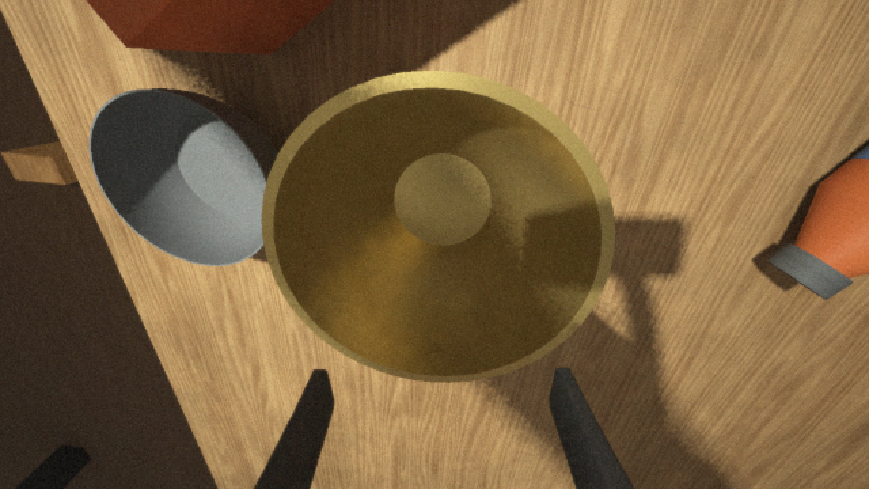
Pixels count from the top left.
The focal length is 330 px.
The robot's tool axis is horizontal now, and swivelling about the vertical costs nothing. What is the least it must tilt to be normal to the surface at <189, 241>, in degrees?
10 degrees.

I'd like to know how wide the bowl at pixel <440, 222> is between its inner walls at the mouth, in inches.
5.3 in.

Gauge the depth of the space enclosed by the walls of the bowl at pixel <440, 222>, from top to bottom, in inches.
2.8 in.

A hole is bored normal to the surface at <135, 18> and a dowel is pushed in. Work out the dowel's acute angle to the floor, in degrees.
89 degrees.

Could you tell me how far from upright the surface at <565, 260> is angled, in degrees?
21 degrees.

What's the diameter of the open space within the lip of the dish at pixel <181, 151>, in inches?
3.5 in.

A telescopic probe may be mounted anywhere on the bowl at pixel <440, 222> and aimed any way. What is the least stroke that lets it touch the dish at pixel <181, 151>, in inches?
0.8 in.

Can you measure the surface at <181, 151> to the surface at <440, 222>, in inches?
6.3 in.

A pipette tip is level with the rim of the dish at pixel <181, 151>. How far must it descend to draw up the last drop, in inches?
1.5 in.

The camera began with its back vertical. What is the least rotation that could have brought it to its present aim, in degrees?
61 degrees.

